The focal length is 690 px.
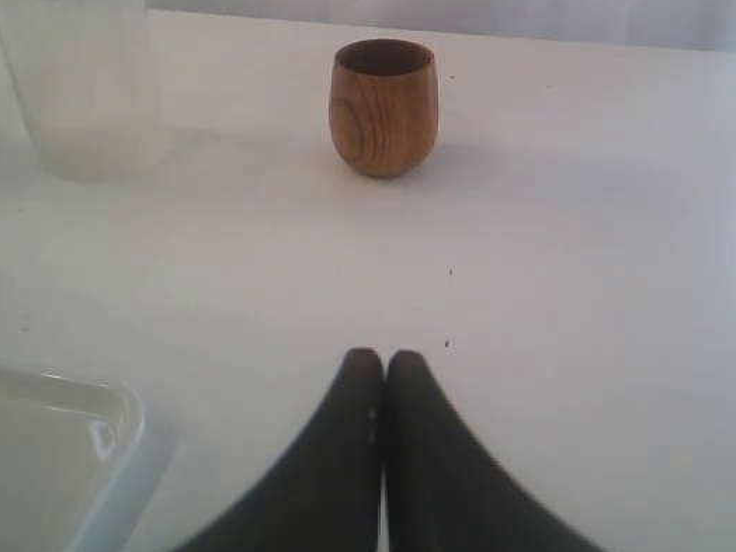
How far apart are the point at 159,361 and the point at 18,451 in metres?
0.076

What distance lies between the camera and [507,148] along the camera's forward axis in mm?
540

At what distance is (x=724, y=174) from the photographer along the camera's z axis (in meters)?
0.506

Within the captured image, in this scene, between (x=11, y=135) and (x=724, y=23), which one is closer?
(x=11, y=135)

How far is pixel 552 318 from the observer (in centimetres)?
38.7

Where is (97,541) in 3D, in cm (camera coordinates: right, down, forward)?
(-10.7, 10.5, 28.4)

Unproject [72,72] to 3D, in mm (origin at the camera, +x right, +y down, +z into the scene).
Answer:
(-198, -137, 463)

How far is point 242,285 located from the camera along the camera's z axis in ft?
1.364

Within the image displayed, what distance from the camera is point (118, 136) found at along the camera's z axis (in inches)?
19.71

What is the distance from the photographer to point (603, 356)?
36.5 centimetres

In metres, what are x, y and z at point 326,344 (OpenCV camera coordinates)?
(-0.022, 0.037, 0.374)

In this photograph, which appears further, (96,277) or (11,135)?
(11,135)

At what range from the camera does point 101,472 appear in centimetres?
30.9

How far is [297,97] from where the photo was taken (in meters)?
0.617

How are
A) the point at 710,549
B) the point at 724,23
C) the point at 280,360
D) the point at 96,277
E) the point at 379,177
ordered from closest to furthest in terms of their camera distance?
the point at 710,549, the point at 280,360, the point at 96,277, the point at 379,177, the point at 724,23

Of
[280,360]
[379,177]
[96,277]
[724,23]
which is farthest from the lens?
[724,23]

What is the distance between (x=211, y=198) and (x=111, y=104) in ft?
0.312

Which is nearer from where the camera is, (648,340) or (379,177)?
(648,340)

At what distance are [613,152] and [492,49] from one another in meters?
0.231

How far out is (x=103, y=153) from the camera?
50.4 cm

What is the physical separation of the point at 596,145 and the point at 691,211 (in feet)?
0.340

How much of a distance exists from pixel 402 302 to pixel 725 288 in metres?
0.189

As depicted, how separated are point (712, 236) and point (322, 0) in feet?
1.754
